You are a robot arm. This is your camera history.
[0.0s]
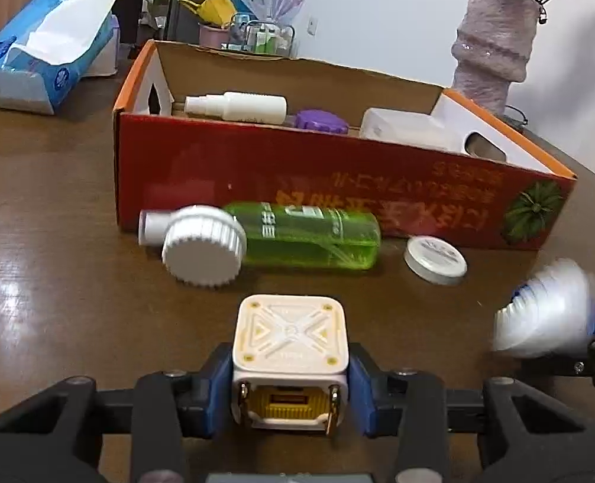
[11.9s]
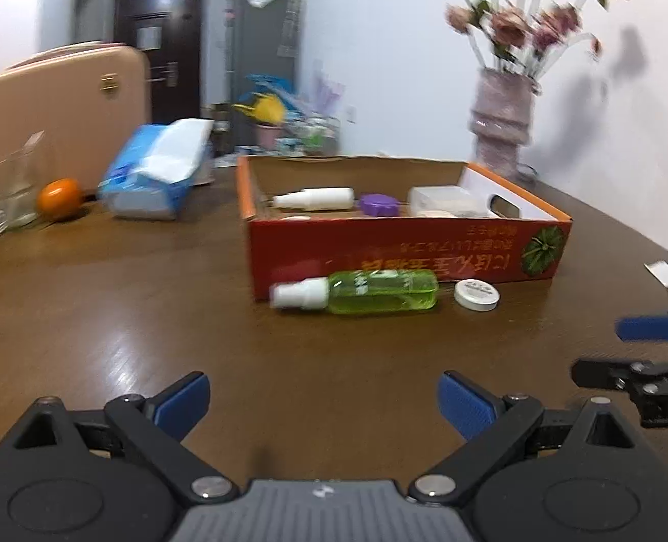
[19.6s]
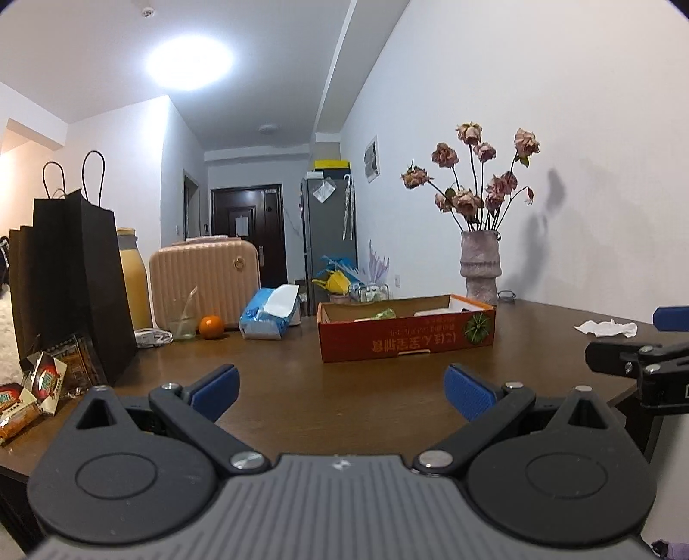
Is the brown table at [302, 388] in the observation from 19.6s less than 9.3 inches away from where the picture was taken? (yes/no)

no

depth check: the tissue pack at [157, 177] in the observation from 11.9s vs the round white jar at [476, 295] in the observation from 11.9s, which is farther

tissue pack

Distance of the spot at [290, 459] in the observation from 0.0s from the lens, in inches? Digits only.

6

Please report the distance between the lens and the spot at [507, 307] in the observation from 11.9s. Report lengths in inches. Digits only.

13

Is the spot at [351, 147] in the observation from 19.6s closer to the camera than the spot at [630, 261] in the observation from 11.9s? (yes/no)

no

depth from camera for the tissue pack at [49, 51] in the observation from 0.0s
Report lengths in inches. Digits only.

13

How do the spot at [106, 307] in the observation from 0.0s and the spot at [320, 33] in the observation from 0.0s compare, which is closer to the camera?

spot at [106, 307] in the observation from 0.0s

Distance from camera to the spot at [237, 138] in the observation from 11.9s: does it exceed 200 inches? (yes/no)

no

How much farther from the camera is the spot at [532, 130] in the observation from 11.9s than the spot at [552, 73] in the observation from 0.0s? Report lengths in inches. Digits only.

5

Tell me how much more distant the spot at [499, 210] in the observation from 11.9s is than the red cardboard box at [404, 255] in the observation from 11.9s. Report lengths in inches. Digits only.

6

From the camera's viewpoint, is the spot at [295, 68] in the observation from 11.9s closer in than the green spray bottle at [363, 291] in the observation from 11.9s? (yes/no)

no

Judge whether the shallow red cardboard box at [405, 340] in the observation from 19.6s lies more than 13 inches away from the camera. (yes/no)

yes

